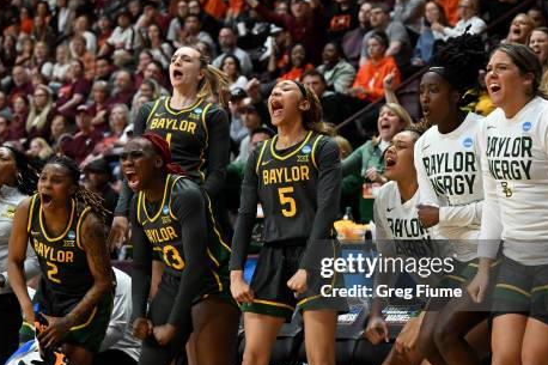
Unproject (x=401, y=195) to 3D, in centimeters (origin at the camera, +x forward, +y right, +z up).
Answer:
(555, 68, -7)

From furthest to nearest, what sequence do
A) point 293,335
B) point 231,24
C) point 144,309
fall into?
point 231,24 > point 293,335 > point 144,309

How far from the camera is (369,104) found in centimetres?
986

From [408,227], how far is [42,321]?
6.69 ft

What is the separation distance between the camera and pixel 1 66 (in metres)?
15.9

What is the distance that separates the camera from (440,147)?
16.7ft

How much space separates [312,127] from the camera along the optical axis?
17.3ft

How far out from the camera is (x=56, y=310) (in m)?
5.63

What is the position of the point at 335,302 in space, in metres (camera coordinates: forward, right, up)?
(4.92, 0.29, -0.57)

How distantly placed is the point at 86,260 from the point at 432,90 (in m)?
2.06

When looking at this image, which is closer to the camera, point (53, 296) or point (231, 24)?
point (53, 296)

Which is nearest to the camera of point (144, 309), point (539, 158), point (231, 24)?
point (539, 158)

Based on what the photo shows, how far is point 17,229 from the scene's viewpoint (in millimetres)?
5794

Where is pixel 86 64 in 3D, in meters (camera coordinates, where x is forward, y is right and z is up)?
(14.15, -2.56, 1.62)

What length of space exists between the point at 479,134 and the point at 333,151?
0.72 metres

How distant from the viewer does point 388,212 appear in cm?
552

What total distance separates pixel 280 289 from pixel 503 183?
1.18 metres

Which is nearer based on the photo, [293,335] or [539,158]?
[539,158]

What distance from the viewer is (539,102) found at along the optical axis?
14.7 feet

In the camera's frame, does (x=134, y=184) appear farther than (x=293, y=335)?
No

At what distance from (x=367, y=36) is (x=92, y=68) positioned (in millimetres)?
4912

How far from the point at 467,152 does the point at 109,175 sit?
5.42m

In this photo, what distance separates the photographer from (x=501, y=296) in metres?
4.42
